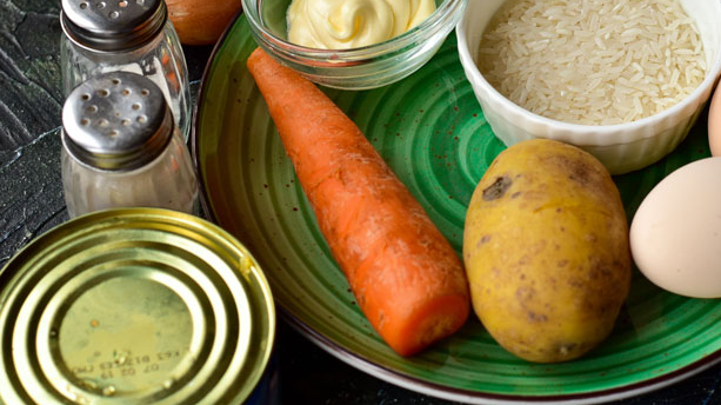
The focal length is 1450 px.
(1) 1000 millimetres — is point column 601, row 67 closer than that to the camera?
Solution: yes
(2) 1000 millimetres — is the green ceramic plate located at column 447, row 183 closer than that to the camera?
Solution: yes
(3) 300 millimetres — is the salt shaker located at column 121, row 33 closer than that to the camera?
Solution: no
